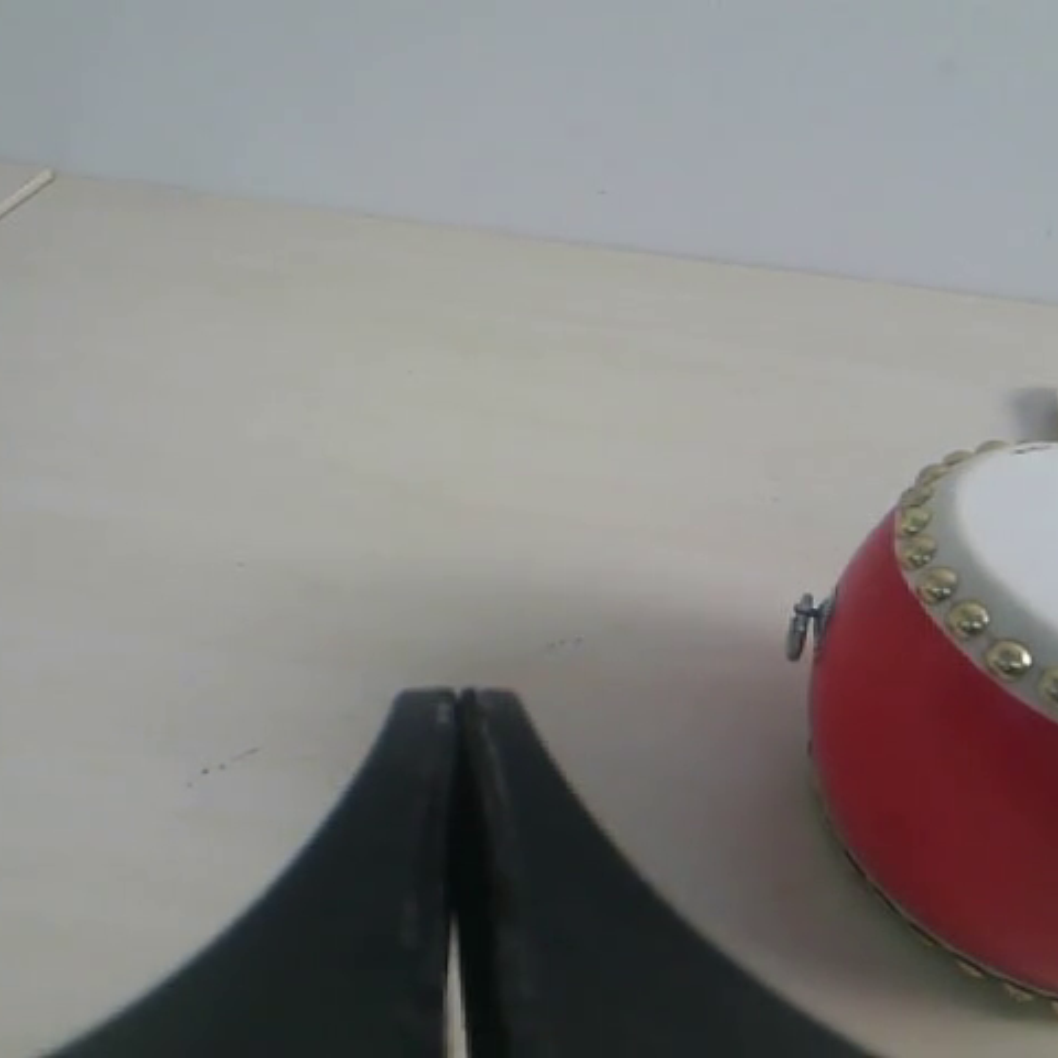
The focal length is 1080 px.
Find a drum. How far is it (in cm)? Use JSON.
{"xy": [1001, 759], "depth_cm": 24.7}
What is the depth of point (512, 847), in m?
0.084
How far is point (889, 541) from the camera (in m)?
0.279
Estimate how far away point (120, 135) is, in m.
0.698
